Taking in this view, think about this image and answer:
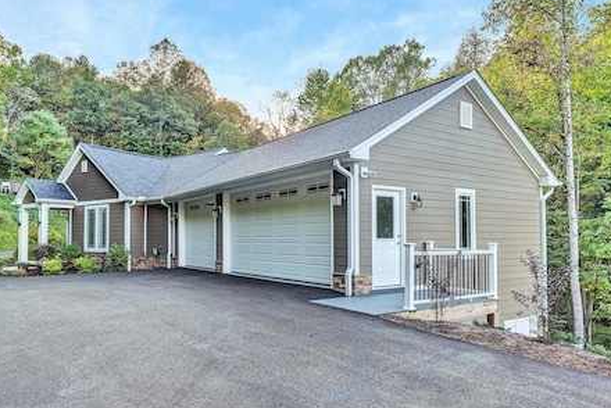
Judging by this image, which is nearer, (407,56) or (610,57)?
(610,57)

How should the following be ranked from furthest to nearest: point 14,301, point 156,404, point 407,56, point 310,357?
point 407,56 → point 14,301 → point 310,357 → point 156,404

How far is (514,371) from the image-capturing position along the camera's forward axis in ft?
12.8

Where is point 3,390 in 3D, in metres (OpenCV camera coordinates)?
(-2.46, 1.52, 2.91)

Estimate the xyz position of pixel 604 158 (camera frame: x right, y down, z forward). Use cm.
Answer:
(800, -122, 1170)

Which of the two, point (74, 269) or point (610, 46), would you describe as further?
point (74, 269)

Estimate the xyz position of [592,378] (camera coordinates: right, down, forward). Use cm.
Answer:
(252, 156, 381)

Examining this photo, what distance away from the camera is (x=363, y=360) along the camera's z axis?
4019mm

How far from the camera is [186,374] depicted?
3415 millimetres

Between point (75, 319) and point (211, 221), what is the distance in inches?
240

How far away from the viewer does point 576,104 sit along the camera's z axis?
366 inches

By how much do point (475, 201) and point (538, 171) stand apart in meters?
2.60

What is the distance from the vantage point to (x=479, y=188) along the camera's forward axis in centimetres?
967

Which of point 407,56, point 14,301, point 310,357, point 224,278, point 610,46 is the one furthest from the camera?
point 407,56

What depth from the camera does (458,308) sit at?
6.92 m

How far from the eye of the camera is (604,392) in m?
3.49

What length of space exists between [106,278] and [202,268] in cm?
272

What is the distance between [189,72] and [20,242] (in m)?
26.1

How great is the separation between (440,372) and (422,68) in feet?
73.3

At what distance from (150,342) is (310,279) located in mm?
4623

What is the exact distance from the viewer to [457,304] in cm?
691

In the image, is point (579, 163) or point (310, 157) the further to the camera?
point (579, 163)

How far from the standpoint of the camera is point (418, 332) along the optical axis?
5201 millimetres
